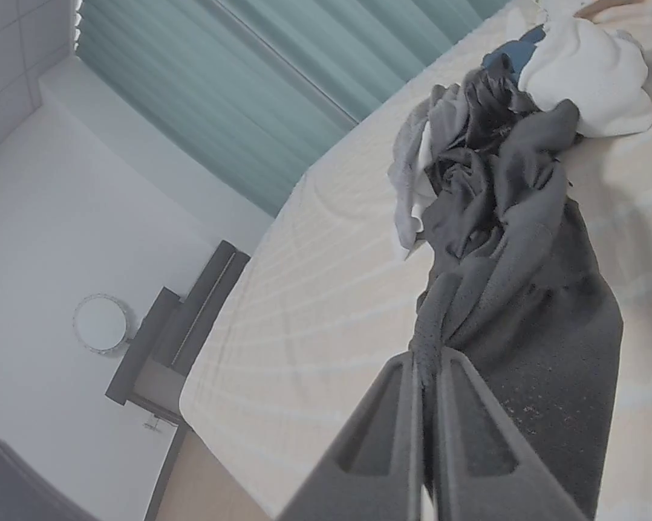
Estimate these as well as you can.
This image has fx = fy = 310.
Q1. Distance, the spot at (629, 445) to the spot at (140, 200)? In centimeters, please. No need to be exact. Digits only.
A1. 332

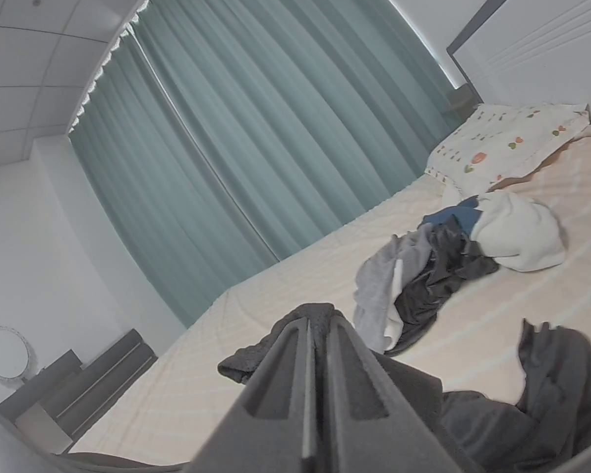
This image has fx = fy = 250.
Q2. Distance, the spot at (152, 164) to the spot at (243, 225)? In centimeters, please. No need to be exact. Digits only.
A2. 105

